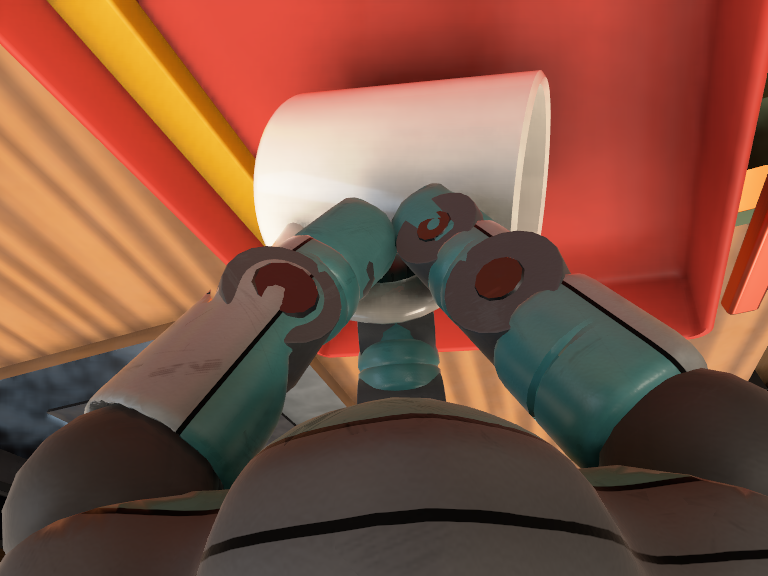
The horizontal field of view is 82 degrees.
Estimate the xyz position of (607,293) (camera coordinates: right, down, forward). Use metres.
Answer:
(0.035, 0.001, 0.070)

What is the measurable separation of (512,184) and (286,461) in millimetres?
107

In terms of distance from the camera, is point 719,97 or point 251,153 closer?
point 719,97

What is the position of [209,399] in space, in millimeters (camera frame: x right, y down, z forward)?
(-25, 16, 63)

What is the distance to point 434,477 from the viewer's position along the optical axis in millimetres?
29

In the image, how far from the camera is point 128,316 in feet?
1.438

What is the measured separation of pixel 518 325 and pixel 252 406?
4.4cm

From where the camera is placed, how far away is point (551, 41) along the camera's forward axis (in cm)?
18.2

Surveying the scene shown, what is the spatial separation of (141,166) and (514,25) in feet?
0.612

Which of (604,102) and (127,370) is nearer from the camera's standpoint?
(127,370)

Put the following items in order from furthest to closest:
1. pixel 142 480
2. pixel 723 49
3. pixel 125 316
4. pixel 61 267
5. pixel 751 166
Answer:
pixel 125 316 → pixel 61 267 → pixel 751 166 → pixel 723 49 → pixel 142 480

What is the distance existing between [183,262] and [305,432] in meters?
0.390

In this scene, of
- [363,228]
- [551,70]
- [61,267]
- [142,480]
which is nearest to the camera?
[142,480]

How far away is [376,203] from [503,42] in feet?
0.337

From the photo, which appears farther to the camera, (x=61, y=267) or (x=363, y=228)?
(x=61, y=267)

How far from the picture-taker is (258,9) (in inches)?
7.60

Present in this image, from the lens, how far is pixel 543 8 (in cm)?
17.4

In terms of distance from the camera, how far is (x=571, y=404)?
0.063m

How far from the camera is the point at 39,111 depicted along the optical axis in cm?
28.4

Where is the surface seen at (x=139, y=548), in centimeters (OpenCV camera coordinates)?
(-2.5, 2.7, 4.6)

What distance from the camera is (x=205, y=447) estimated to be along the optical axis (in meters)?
0.060

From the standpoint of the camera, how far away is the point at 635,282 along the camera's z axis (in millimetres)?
281

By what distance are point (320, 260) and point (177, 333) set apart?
3.2 cm
